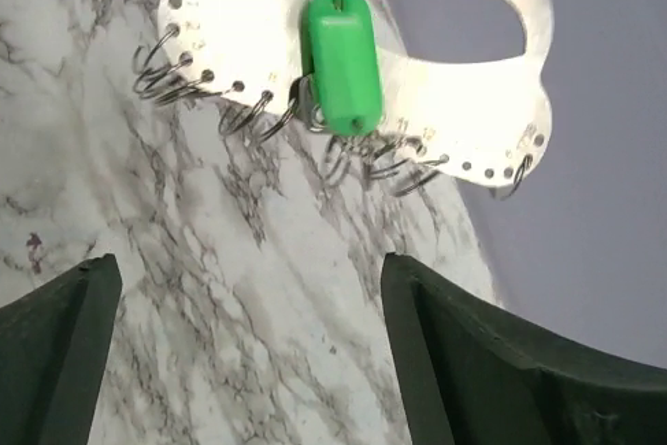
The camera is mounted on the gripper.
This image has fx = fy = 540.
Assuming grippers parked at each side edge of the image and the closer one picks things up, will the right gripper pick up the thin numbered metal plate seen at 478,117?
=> yes
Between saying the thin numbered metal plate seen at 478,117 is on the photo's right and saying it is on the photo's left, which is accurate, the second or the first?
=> the first
